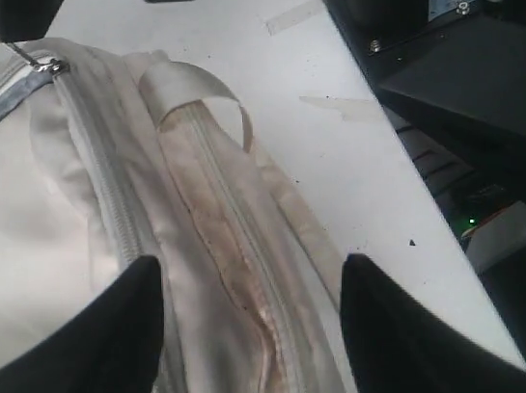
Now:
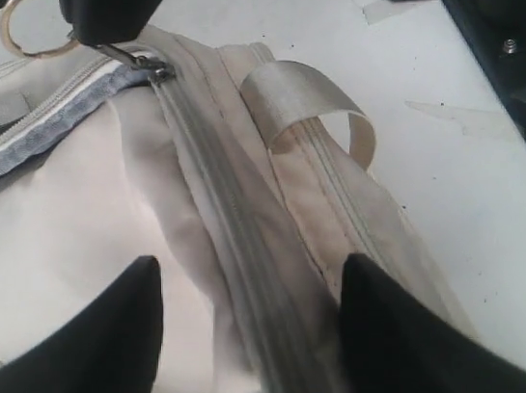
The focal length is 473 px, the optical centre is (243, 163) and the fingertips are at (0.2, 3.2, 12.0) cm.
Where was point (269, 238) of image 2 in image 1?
[134, 178]
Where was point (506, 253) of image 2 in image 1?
[374, 210]
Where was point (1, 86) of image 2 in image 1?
out of view
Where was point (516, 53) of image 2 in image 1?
[381, 51]
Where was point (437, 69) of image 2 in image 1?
[324, 69]
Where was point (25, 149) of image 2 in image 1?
out of view
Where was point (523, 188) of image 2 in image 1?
[387, 158]
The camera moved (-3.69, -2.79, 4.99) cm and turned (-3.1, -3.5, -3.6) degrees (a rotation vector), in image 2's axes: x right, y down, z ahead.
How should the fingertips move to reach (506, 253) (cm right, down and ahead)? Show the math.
Same point in image 1: (374, 210)
Lens distortion: small
Without the rotation = (374, 210) rotated by (3.1, 3.5, 3.6) degrees = (403, 194)
Disparity in x = 403 − 506 = -103 px
Pixels from centre = 403 − 243 = 160 px
Depth = (focal length × move right − pixels from centre × move ahead) ÷ disparity = (473 × (-3.69) − 160 × 4.99) ÷ (-103) = (-1745.37 − 798.4) ÷ (-103) = -2543.77 ÷ (-103) = 24.7 cm
Right of the camera ≈ 13.5 cm
Down from the camera ≈ 4.7 cm
From the fingertips = (right, down, depth) − fingertips = (13.5, 4.7, 24.7) − (0.2, 3.2, 12.0) = (13.3, 1.5, 12.7) cm
Between the fingers? no
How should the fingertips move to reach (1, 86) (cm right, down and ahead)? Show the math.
Same point in image 1: out of view, so can't triangulate
Depth by eye ≈ 24.1 cm
Right of the camera = (x − centre x) × depth ÷ focal length = (1 − 243) × 24.1 ÷ 473 = -12.3 cm
Down from the camera = (y − centre y) × depth ÷ focal length = (86 − 163) × 24.1 ÷ 473 = -3.9 cm
From the fingertips = (right, down, depth) − fingertips = (-12.3, -3.9, 24.1) − (0.2, 3.2, 12.0) = (-12.5, -7.1, 12.1) cm
Between the fingers? no
